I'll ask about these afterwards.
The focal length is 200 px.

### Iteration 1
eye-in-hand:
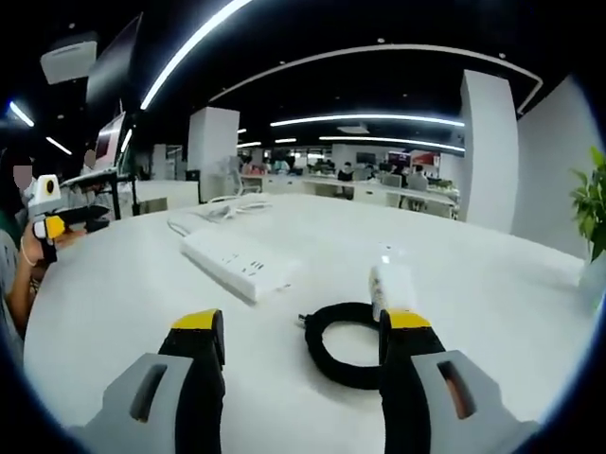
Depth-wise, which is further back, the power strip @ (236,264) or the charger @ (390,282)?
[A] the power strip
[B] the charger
A

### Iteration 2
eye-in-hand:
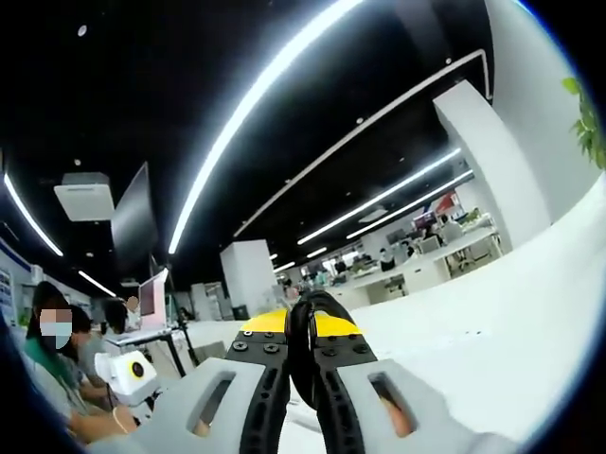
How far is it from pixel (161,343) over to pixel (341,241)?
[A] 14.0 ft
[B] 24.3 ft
A
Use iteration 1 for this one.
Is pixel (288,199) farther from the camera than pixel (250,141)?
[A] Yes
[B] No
B
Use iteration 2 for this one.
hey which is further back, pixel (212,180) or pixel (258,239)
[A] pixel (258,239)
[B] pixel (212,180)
A
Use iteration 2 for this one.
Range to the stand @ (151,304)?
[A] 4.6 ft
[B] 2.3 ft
B
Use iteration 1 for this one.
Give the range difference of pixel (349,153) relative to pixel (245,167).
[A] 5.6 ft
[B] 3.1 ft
B
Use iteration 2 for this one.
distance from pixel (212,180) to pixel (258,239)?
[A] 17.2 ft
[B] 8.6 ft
B
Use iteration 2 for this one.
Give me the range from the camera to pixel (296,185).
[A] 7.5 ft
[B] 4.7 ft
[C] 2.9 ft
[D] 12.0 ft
D
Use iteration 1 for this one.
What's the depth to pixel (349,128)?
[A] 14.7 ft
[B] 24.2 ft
A
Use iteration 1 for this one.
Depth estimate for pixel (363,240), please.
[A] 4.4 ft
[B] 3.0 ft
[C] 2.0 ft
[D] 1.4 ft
D
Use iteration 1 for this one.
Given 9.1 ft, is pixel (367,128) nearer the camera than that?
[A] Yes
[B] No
B
